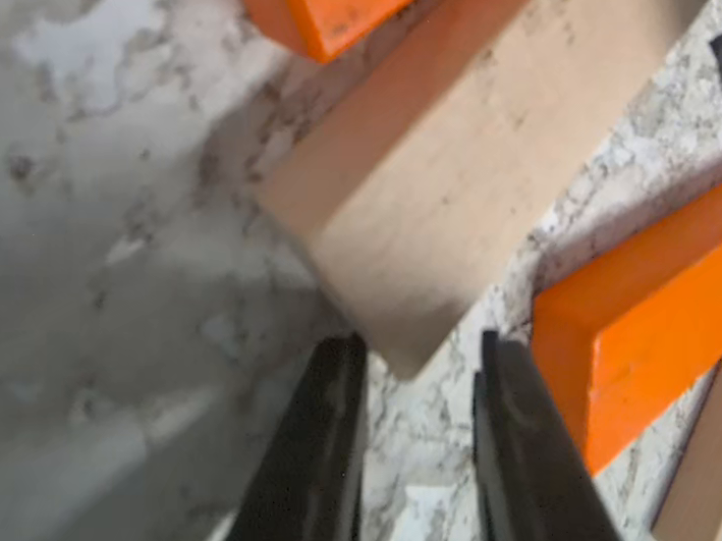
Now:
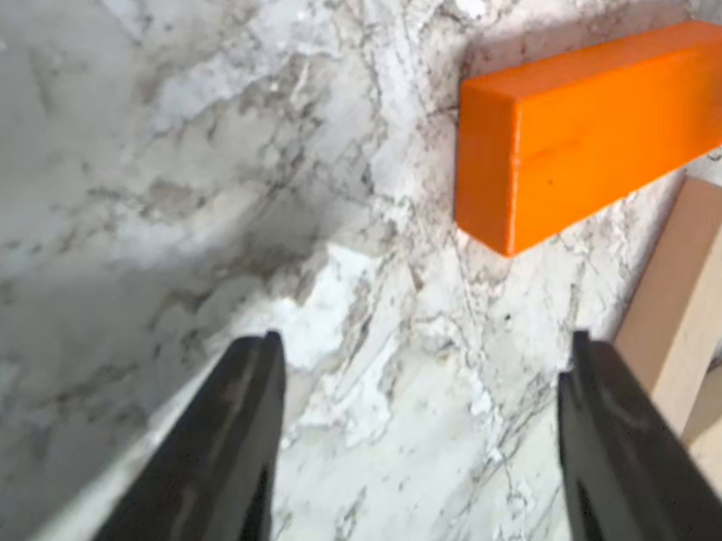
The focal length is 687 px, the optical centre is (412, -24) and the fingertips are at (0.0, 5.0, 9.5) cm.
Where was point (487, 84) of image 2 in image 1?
[562, 300]
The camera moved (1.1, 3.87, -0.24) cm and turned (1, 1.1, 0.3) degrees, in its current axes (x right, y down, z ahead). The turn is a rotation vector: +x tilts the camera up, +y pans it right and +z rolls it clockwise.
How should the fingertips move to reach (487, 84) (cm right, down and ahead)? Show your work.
Match in image 1: (562, 300)
Lens distortion: small
With the camera's turn undone = (562, 300) rotated by (-1, -1.1, -0.3) degrees = (551, 313)
Shift in y = 313 - 84 = 229 px
Pixels from centre = 313 - (-24) = 337 px
Depth = (focal length · move down - pixels from centre · move ahead) / shift = (687 · 3.87 - 337 · (-0.24)) / 229 = (2658.69 - (-80.88)) / 229 = 2739.57 / 229 = 12.0 cm
Right of the camera = (x - centre x) · depth / focal length = (487 - 412) · 12.0 / 687 = 1.3 cm
Down from the camera = (y - centre y) · depth / focal length = (84 - (-24)) · 12.0 / 687 = 1.9 cm
Offset = (right, down, depth) - fingertips = (1.3, 1.9, 12.0) - (0.0, 5.0, 9.5) = (1.3, -3.1, 2.5) cm
Would closing now pinch that exact spot? no
